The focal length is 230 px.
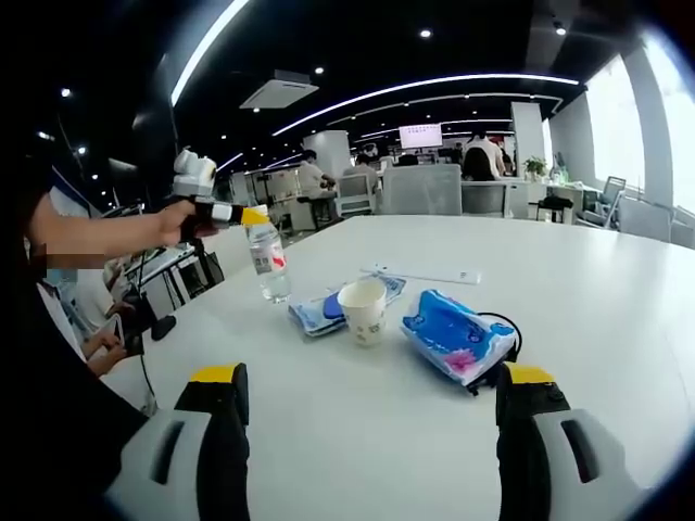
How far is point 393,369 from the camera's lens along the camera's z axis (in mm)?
299

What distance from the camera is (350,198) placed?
9.794 feet

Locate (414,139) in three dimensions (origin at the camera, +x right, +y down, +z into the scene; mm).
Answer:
(727, -1869, 2997)

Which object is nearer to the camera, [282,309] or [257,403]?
[257,403]

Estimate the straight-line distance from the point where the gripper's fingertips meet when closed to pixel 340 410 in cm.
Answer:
17.9

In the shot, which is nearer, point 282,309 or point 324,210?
point 282,309

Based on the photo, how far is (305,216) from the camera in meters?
4.46

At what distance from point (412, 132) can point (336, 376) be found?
3.49 metres

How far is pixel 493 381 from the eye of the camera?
0.23 metres

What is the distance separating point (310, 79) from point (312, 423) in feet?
13.91

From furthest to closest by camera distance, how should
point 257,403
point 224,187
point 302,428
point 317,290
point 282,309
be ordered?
1. point 224,187
2. point 317,290
3. point 282,309
4. point 257,403
5. point 302,428

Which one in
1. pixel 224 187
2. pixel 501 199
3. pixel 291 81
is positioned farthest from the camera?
pixel 224 187

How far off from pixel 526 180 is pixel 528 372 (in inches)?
135.98

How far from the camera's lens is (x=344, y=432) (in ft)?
0.70

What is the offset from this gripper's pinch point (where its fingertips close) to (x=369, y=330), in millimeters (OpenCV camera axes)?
(-5, 43, 204)

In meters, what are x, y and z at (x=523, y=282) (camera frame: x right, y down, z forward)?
(0.359, 0.041, 0.428)

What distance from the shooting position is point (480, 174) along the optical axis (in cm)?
151.5

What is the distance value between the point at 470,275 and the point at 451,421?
0.37 metres

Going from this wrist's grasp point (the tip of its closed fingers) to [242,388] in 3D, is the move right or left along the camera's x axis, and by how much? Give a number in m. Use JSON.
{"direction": "left", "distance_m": 0.066}

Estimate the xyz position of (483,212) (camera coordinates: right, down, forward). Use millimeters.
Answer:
(913, -405, 1569)

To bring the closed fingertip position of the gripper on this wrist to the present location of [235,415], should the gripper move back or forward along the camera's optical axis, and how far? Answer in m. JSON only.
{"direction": "back", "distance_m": 0.069}

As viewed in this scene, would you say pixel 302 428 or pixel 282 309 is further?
pixel 282 309

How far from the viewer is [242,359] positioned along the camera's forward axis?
344mm

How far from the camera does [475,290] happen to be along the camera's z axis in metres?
0.45

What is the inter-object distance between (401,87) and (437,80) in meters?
0.69

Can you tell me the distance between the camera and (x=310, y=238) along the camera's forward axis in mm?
1047

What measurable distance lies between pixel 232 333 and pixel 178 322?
0.25 m
